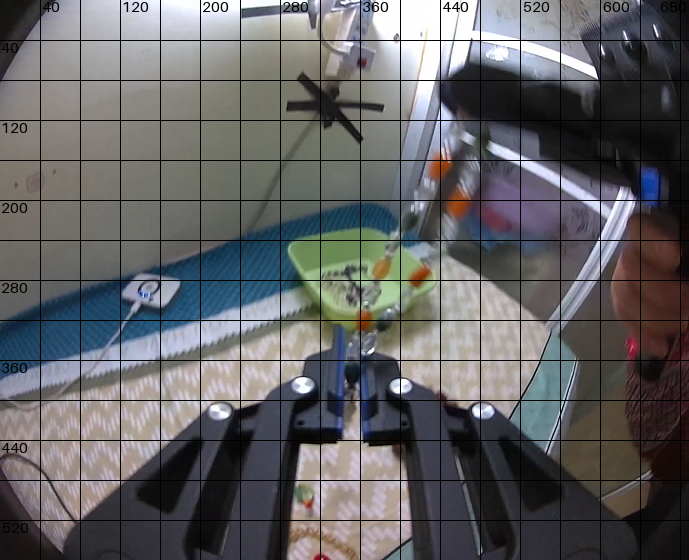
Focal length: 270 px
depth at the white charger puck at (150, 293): 29.1 centimeters
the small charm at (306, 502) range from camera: 15.7 centimeters
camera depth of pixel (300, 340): 29.9 centimeters
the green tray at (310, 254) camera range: 40.0 centimeters
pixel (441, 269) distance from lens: 46.7 centimeters
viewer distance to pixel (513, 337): 35.2 centimeters
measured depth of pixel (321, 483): 17.5 centimeters
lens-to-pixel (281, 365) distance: 26.7 centimeters
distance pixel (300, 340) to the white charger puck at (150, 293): 22.5 centimeters
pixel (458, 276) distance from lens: 45.6 centimeters
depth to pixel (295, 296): 35.9 centimeters
